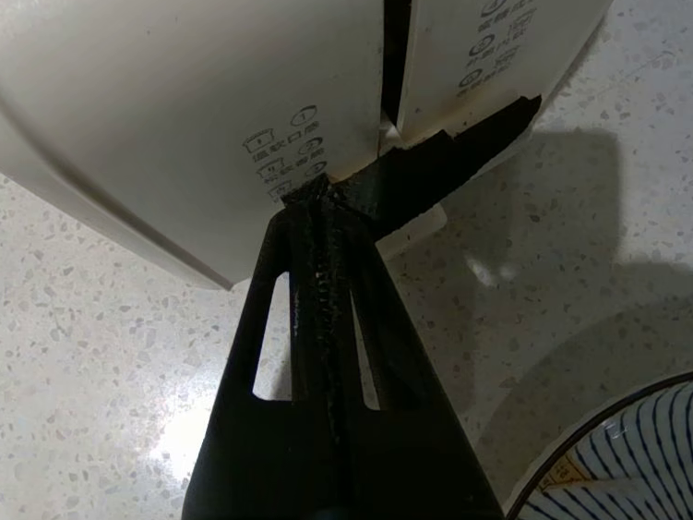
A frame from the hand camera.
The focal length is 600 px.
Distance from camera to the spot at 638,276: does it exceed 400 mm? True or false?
false

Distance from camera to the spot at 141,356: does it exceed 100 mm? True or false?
true

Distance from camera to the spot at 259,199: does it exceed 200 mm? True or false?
false

